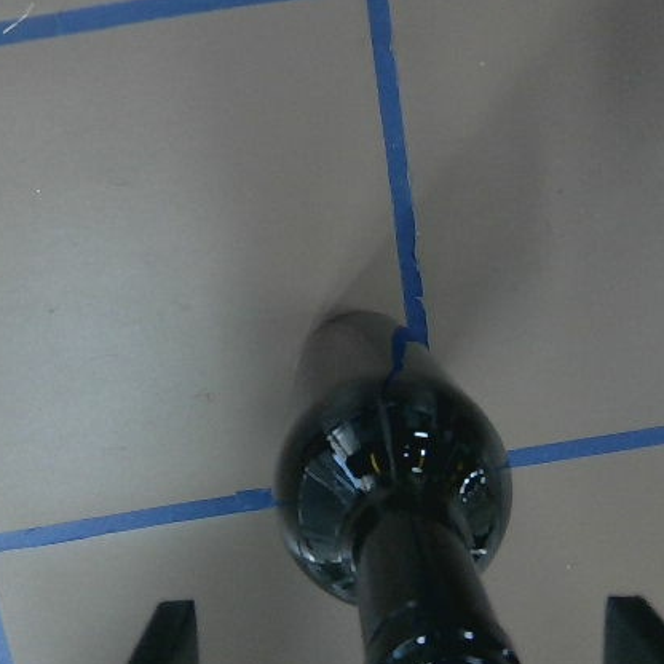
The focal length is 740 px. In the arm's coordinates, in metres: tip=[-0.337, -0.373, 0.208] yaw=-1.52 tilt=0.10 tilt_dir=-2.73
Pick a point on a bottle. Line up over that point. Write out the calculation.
Bottle: at (393, 489)
Going straight down, the gripper lands at: (396, 622)
Offset right in the image ≈ 0.004 m
Offset up in the image ≈ 0.014 m
Image right, in the arm's axes = (cos(yaw), sin(yaw)) = (cos(-1.52), sin(-1.52)) = (0.051, -0.999)
Image up, in the arm's axes = (-sin(yaw), cos(yaw)) = (0.999, 0.051)
Move = offset right × image right + offset up × image up = 0.004 × (0.051, -0.999) + 0.014 × (0.999, 0.051) = (0.014, -0.003) m
Goal = tip + move = (-0.337, -0.373) + (0.014, -0.003) = (-0.323, -0.376) m
Distance to move = √(0.014² + (-0.003)²) = 0.014 m
Lined up before moving (within 0.02 m)? 0.014 < 0.02, so yes
